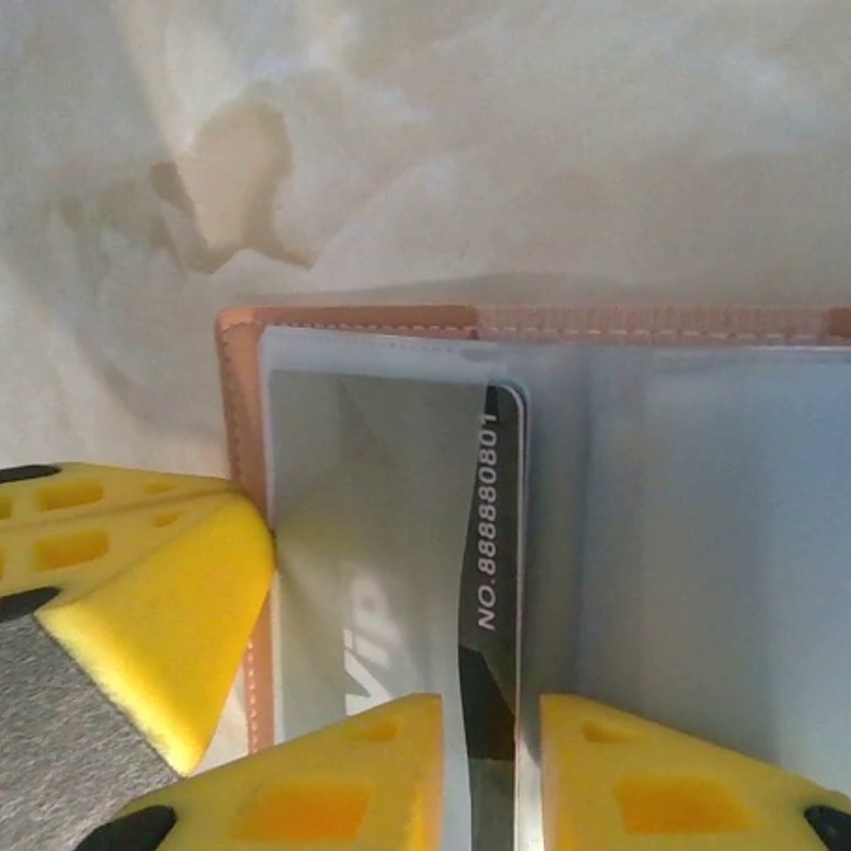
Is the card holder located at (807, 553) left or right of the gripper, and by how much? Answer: Right 3.3 cm.
